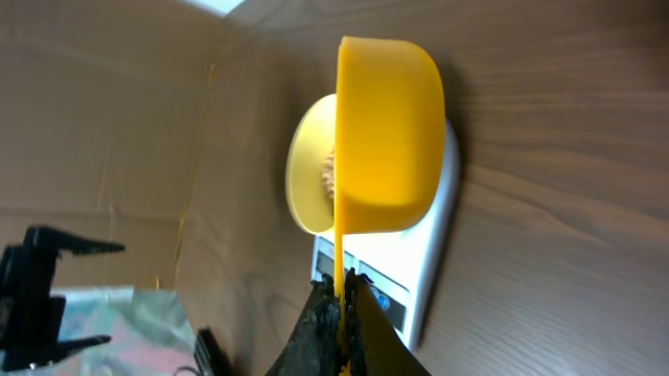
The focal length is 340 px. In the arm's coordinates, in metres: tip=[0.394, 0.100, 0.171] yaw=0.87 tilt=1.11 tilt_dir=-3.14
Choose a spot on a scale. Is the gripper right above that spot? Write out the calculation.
Scale: pixel (395, 256)
Spot straight below the gripper: (573, 306)
Gap right in the picture ≈ -0.118 m
Gap up in the picture ≈ 0.039 m
Picture right, in the arm's axes = (cos(yaw), sin(yaw)) = (cos(0.87), sin(0.87)) = (0.645, 0.764)
Picture up, in the arm's axes = (-sin(yaw), cos(yaw)) = (-0.764, 0.645)
Move = gap right × picture right + gap up × picture up = -0.118 × (0.645, 0.764) + 0.039 × (-0.764, 0.645) = (-0.106, -0.065) m
Goal = tip + move = (0.394, 0.100) + (-0.106, -0.065) = (0.288, 0.035) m
Distance to move = √((-0.106)² + (-0.065)²) = 0.124 m
Lined up (within 0.02 m)? 0.124 ≥ 0.02, so no
